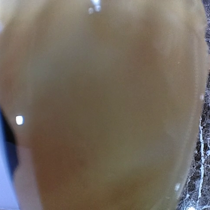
Prompt: quick q: the surface at (x=207, y=97) under 0.2 m from the cam? Return a boolean.
Response: false

Prompt: Tell me the distance from the camera to the surface at (x=209, y=128). (in metres)
Response: 0.244

Prompt: Can you tell how far the surface at (x=209, y=147) is from the camera, in metres?
Response: 0.231

Prompt: Length of the straight line joining the surface at (x=207, y=97) and the surface at (x=197, y=171), in metres?
Response: 0.147

Prompt: Estimate the distance from the camera to the surface at (x=197, y=171). (in metres)
Response: 0.234

